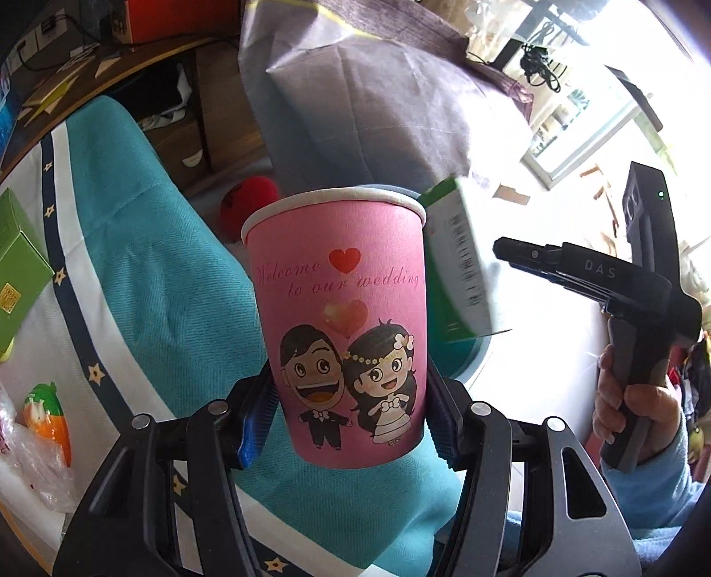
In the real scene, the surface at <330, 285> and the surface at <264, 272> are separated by 0.9 inches, point to point.
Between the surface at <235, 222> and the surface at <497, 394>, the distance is 35.2 inches.
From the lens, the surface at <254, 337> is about 6.3 inches away.
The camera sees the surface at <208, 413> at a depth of 2.7 inches.
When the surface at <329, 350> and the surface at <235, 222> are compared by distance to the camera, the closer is the surface at <329, 350>.
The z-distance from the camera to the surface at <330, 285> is 3.0 inches.
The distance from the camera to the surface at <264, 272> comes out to 3.3 inches.
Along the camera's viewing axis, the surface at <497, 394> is 28.3 inches out.
